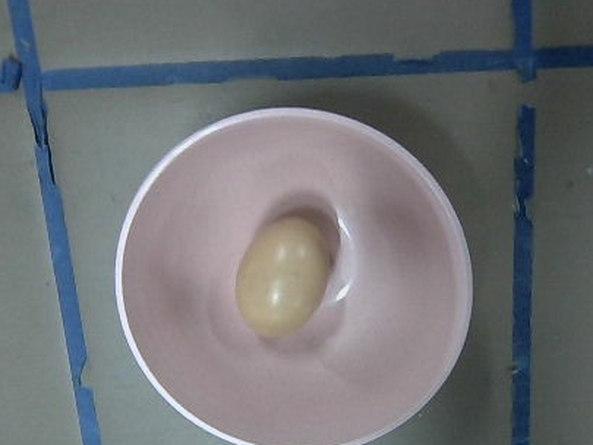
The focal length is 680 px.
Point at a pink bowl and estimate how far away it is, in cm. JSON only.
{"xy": [328, 387], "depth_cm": 33.5}
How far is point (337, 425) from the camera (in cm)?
31.3
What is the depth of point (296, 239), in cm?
31.9
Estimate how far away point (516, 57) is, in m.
0.325
